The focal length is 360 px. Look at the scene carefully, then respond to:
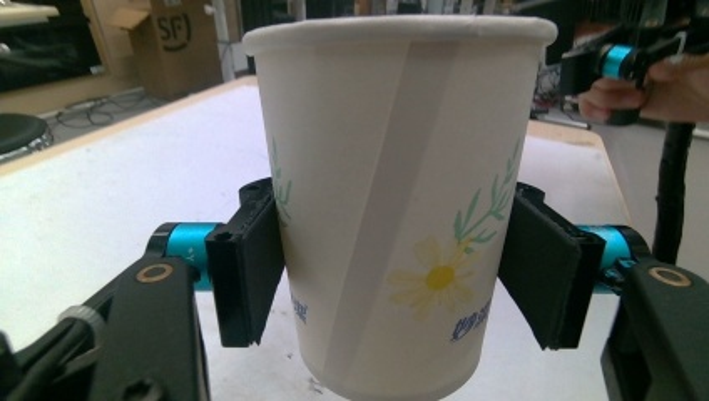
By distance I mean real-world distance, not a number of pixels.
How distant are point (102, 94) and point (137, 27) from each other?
54.8 cm

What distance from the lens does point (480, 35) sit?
58mm

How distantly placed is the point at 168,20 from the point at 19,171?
2236mm

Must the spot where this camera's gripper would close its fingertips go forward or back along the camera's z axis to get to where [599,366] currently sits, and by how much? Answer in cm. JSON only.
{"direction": "forward", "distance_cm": 7.1}

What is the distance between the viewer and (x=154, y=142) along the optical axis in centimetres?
38.3

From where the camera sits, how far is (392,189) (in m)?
0.067

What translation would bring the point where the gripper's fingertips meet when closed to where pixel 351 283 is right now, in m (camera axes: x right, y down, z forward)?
(-0.010, 0.010, -0.038)

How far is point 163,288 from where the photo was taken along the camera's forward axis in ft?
0.203

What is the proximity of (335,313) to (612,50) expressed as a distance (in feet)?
0.628

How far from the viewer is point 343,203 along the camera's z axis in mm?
70

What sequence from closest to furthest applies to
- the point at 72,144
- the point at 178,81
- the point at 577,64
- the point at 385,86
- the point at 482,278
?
the point at 385,86, the point at 482,278, the point at 577,64, the point at 72,144, the point at 178,81

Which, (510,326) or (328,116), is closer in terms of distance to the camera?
(328,116)

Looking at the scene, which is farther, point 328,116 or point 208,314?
point 208,314

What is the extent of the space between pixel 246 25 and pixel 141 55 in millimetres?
1411

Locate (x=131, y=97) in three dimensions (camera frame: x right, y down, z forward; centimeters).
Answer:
(-147.8, -68.0, 238.4)

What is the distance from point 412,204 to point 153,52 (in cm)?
260.8

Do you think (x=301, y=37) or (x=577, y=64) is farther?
(x=577, y=64)

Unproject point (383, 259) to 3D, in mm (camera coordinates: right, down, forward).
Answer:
(6, 12, 72)

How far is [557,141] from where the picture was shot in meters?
0.442

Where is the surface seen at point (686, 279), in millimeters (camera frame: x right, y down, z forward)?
(57, 14, 62)

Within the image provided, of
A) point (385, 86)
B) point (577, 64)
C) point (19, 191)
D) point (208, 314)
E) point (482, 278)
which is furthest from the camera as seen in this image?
point (19, 191)

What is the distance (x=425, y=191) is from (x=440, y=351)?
4.0 cm

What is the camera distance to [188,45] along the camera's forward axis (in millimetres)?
2287

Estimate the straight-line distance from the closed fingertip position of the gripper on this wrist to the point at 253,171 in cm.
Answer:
25.1

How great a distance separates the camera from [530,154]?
0.402 meters

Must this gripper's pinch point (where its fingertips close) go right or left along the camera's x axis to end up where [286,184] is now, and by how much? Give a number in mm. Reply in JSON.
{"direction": "left", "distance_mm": 24}

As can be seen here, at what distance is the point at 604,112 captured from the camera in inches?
10.54
